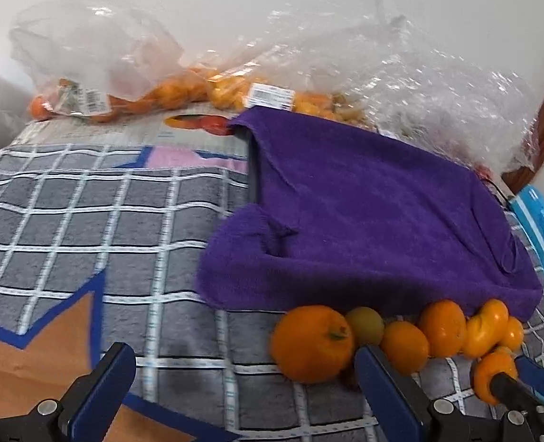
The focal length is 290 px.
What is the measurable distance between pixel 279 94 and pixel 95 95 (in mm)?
212

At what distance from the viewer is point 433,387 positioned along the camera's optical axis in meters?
0.155

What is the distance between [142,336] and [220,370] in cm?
4.6

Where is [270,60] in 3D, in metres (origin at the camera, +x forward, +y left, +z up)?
(0.333, -0.002, 0.206)

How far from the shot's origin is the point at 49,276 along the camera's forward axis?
0.148m

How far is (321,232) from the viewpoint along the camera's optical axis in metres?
0.225

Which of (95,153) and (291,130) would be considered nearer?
(95,153)

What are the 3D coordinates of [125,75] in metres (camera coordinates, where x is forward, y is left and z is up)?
(0.231, 0.134, 0.146)

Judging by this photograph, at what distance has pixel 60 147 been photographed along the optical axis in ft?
0.769

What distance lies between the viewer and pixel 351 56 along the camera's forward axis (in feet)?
1.127

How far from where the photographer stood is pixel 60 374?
0.108m

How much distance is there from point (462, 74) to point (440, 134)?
0.098m

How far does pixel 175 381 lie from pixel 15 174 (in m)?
0.247

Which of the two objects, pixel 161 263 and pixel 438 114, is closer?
pixel 161 263

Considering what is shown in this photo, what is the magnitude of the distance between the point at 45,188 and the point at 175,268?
0.498ft

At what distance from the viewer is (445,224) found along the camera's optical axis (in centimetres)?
28.5

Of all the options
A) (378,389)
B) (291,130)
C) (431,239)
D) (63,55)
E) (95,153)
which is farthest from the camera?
(291,130)

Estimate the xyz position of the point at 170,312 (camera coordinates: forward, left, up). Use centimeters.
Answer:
(14.9, 5.6, -5.0)

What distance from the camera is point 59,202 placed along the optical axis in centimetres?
19.2

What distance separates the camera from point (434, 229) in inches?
10.75

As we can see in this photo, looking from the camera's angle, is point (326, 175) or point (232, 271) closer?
point (232, 271)

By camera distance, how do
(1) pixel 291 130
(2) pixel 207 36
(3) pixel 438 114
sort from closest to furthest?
(1) pixel 291 130
(3) pixel 438 114
(2) pixel 207 36

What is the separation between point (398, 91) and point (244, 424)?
0.396 metres
